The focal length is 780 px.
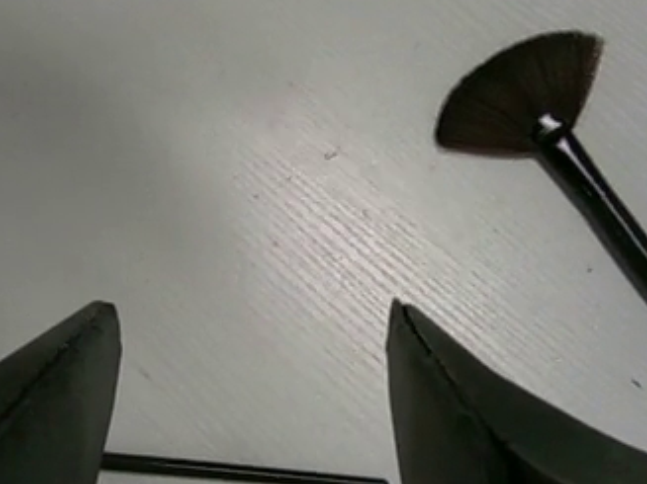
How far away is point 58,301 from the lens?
0.341 m

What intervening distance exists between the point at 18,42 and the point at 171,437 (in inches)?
8.05

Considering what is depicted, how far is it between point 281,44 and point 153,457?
0.652 feet

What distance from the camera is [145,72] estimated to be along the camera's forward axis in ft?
1.205

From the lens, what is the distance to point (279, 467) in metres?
0.326

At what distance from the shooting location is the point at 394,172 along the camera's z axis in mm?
356

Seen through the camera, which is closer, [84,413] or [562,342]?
[84,413]

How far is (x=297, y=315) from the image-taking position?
0.341 meters

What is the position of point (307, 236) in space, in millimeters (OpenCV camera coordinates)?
(-7, -3, 349)

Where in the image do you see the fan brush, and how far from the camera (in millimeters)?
(523, 95), 351 millimeters

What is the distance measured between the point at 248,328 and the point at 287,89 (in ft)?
0.374

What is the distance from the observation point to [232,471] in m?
0.324

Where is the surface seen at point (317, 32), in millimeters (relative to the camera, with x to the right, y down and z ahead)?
(-3, -101, 372)

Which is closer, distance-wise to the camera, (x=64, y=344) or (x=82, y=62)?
(x=64, y=344)

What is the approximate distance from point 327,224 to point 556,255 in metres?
0.102

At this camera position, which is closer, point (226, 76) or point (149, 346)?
point (149, 346)

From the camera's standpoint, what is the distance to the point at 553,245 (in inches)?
13.72

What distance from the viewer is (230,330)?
0.339 m
